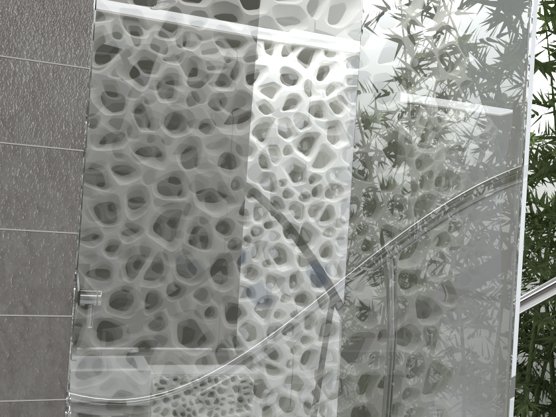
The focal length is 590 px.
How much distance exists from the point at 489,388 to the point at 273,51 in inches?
31.3

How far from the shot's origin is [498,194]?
4.00 feet

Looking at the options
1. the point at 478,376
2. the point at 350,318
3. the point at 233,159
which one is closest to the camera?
the point at 233,159

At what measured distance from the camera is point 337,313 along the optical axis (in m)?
1.09

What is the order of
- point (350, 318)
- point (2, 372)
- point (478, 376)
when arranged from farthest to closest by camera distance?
1. point (478, 376)
2. point (350, 318)
3. point (2, 372)

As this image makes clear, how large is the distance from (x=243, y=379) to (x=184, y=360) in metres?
0.11

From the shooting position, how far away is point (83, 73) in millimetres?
945

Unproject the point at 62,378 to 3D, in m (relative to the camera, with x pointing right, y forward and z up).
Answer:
(-0.35, 0.93, -0.27)

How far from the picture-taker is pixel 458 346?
3.88ft

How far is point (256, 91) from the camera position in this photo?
1044 millimetres

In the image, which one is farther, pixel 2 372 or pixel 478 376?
pixel 478 376

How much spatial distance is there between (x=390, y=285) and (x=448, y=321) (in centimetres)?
15

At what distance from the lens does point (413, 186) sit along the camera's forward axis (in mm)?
1151

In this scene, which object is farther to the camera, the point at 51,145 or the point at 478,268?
the point at 478,268

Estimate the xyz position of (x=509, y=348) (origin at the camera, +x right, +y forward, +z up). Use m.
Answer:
(0.48, 1.23, -0.29)

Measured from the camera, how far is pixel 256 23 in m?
1.05

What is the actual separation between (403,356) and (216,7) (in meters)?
0.73

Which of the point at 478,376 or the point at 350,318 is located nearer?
the point at 350,318

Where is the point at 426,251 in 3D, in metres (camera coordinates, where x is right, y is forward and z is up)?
(0.29, 1.16, -0.08)

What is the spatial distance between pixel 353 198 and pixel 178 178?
0.33 metres

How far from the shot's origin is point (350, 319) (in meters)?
1.10

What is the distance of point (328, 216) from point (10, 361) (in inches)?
23.2

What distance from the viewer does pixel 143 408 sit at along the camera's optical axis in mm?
972
